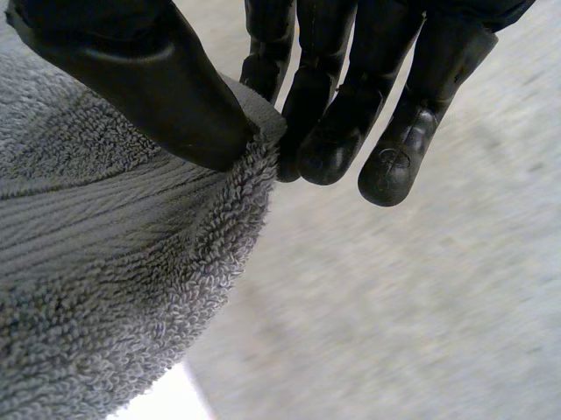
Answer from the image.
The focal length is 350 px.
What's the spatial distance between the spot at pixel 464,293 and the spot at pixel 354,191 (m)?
0.207 meters
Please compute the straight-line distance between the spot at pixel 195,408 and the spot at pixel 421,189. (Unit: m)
0.467 meters
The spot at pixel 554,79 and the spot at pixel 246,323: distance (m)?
0.552 meters
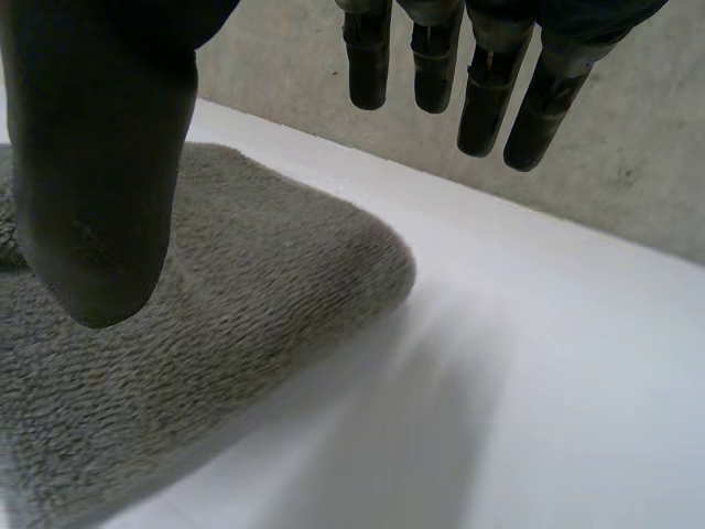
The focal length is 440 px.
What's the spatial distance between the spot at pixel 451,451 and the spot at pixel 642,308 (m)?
0.277 meters
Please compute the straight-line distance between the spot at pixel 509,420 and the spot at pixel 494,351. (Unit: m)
0.064 meters
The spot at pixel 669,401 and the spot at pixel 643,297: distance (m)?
0.150 meters
